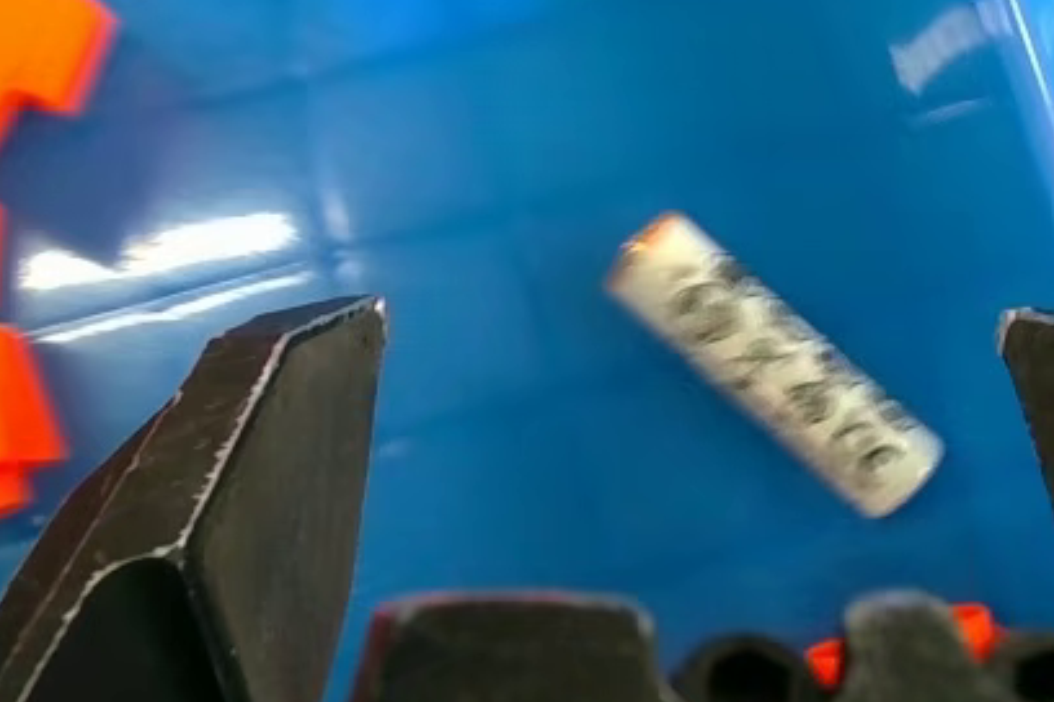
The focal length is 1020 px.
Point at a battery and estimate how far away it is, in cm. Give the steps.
Location: (773, 360)
Endpoints: (630, 240), (918, 492)
Size in the image = √((918 − 630)² + (492 − 240)²) = 383 px
Real size ≈ 5.5 cm
Depth = focal length × real size / size in the image = 1020 × 5.5 / 383 = 14.6 cm
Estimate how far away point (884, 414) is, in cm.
14.7
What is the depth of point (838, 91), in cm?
16.3
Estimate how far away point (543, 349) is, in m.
0.152
